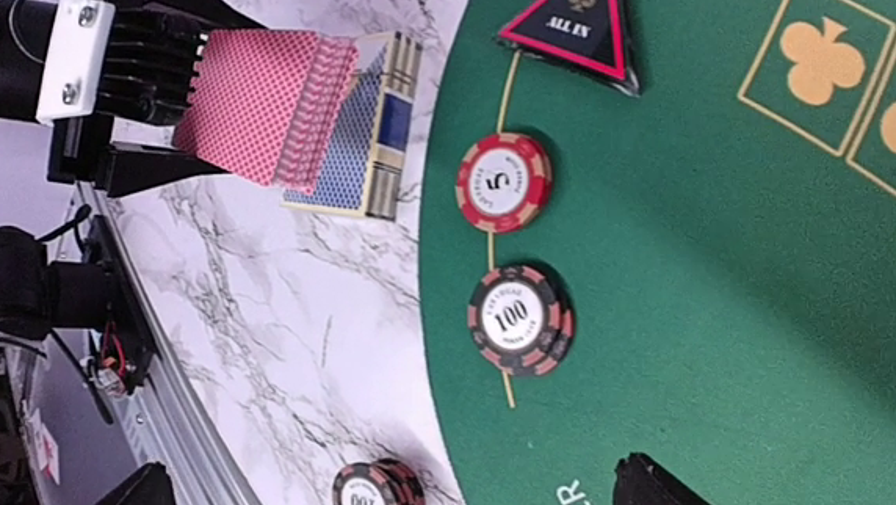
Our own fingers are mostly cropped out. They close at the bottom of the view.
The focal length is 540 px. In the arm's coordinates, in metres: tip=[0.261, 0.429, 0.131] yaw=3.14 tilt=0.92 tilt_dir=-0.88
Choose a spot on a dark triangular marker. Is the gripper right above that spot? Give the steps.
Dark triangular marker: pixel (572, 25)
Spot straight below the gripper: (597, 411)
Gap right in the picture: about 0.008 m (measured parallel to the ground, though from here the point appears left of the landing spot)
Gap up in the picture: about 0.147 m
Picture right, in the arm's axes = (cos(yaw), sin(yaw)) = (cos(3.14), sin(3.14)) = (-1.000, 0.002)
Picture up, in the arm's axes = (-sin(yaw), cos(yaw)) = (-0.002, -1.000)
Move = gap right * picture right + gap up * picture up = 0.008 * (-1.000, 0.002) + 0.147 * (-0.002, -1.000) = (-0.008, -0.147) m
Goal = tip + move = (0.261, 0.429) + (-0.008, -0.147) = (0.253, 0.282) m
Length of the move = sqrt((-0.008)^2 + (-0.147)^2) = 0.147 m
Lined up (within 0.02 m)? 0.147 >= 0.02, so no
